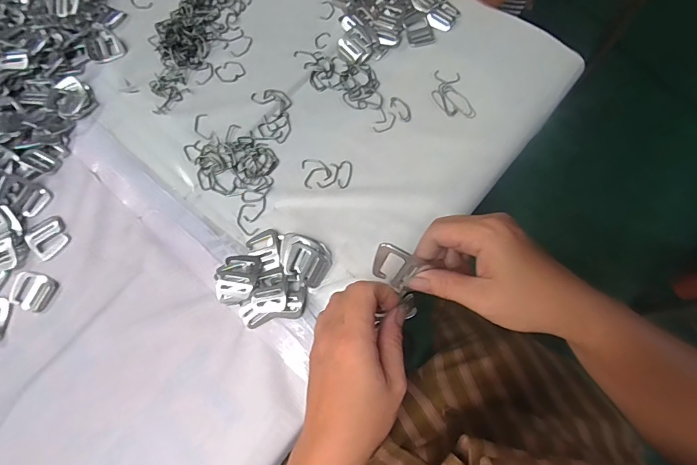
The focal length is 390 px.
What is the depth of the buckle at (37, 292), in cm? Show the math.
Edges: (13, 282), (54, 295)
Actual span ≈ 4.6 cm
Span in pixels = √((54 - 13)² + (295 - 282)²) = 43 px
Depth = focal length · actual span / span in pixels = 390 · 4.6 / 43 = 41.7 cm
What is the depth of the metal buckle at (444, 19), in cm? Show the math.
Edges: (450, 5), (433, 28)
Actual span ≈ 3.9 cm
Span in pixels = √((450 - 433)² + (28 - 5)²) = 29 px
Depth = focal length · actual span / span in pixels = 390 · 3.9 / 29 = 52.4 cm
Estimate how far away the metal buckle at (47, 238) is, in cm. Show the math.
Edges: (29, 248), (65, 226)
Actual span ≈ 4.7 cm
Span in pixels = √((65 - 29)² + (248 - 226)²) = 42 px
Depth = focal length · actual span / span in pixels = 390 · 4.7 / 42 = 43.6 cm
